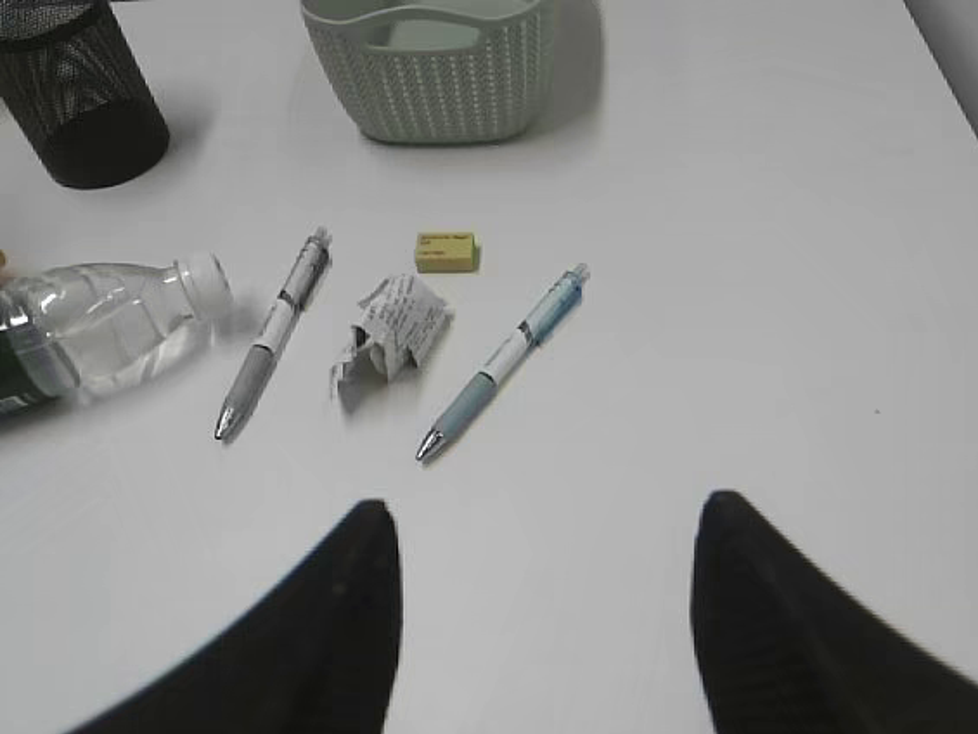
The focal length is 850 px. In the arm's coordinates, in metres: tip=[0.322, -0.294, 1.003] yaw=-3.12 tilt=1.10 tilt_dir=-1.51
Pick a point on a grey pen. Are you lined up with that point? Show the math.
Grey pen: at (314, 260)
Where the gripper would land if lowered straight down: below the picture
Offset right in the picture ≈ -0.141 m
Offset up in the picture ≈ 0.293 m
Picture right, in the arm's axes = (cos(yaw), sin(yaw)) = (cos(-3.12), sin(-3.12)) = (-1.000, -0.022)
Picture up, in the arm's axes = (-sin(yaw), cos(yaw)) = (0.022, -1.000)
Move = offset right × picture right + offset up × picture up = -0.141 × (-1.000, -0.022) + 0.293 × (0.022, -1.000) = (0.147, -0.290) m
Target = tip + move = (0.322, -0.294) + (0.147, -0.290) = (0.469, -0.584) m
Distance to move = √(0.147² + (-0.290)²) = 0.325 m
Lined up (within 0.02 m)? 0.325 ≥ 0.02, so no
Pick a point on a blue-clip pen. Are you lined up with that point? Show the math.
Blue-clip pen: at (563, 295)
Where the gripper would land if lowered straight down: below the picture
Offset right in the picture ≈ -0.003 m
Offset up in the picture ≈ 0.257 m
Picture right, in the arm's axes = (cos(yaw), sin(yaw)) = (cos(-3.12), sin(-3.12)) = (-1.000, -0.022)
Picture up, in the arm's axes = (-sin(yaw), cos(yaw)) = (0.022, -1.000)
Move = offset right × picture right + offset up × picture up = -0.003 × (-1.000, -0.022) + 0.257 × (0.022, -1.000) = (0.009, -0.257) m
Target = tip + move = (0.322, -0.294) + (0.009, -0.257) = (0.331, -0.551) m
Distance to move = √(0.009² + (-0.257)²) = 0.257 m
Lined up (within 0.02 m)? 0.257 ≥ 0.02, so no
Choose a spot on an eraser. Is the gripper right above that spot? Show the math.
Eraser: at (440, 251)
Where the gripper would land if lowered straight down: below the picture
Offset right in the picture ≈ -0.071 m
Offset up in the picture ≈ 0.293 m
Picture right, in the arm's axes = (cos(yaw), sin(yaw)) = (cos(-3.12), sin(-3.12)) = (-1.000, -0.022)
Picture up, in the arm's axes = (-sin(yaw), cos(yaw)) = (0.022, -1.000)
Move = offset right × picture right + offset up × picture up = -0.071 × (-1.000, -0.022) + 0.293 × (0.022, -1.000) = (0.077, -0.291) m
Target = tip + move = (0.322, -0.294) + (0.077, -0.291) = (0.399, -0.585) m
Distance to move = √(0.077² + (-0.291)²) = 0.301 m
Lined up (within 0.02 m)? 0.301 ≥ 0.02, so no
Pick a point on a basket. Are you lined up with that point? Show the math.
Basket: at (452, 70)
Where the gripper would land if lowered straight down: below the picture
Offset right in the picture ≈ -0.060 m
Offset up in the picture ≈ 0.384 m
Picture right, in the arm's axes = (cos(yaw), sin(yaw)) = (cos(-3.12), sin(-3.12)) = (-1.000, -0.022)
Picture up, in the arm's axes = (-sin(yaw), cos(yaw)) = (0.022, -1.000)
Move = offset right × picture right + offset up × picture up = -0.060 × (-1.000, -0.022) + 0.384 × (0.022, -1.000) = (0.068, -0.383) m
Target = tip + move = (0.322, -0.294) + (0.068, -0.383) = (0.390, -0.677) m
Distance to move = √(0.068² + (-0.383)²) = 0.389 m
Lined up (within 0.02 m)? 0.389 ≥ 0.02, so no
